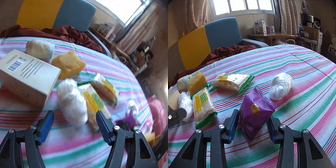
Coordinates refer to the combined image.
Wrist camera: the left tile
### How far does point (27, 113) lie from the point of view of this shot, in cm? Return JSON.
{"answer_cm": 9.1}

### Please verify whether the lens is less than 5 cm from point (27, 87). Return JSON.
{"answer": false}

### How far into the scene is point (38, 87), counting from the camera, in cm? Return JSON.
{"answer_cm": 7.9}

### Checking: how far is point (110, 117) from my camera right now, in cm? Return JSON.
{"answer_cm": 15.1}

### I'd like the distance from the camera to point (118, 94). (in cm) Return JSON.
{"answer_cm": 22.5}

### What is the Euclidean distance between point (27, 87) and point (19, 135), in cm? Return JSON.
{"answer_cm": 5.7}

### how far between point (27, 113) and point (38, 87)
(in cm) Return JSON.
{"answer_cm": 5.4}

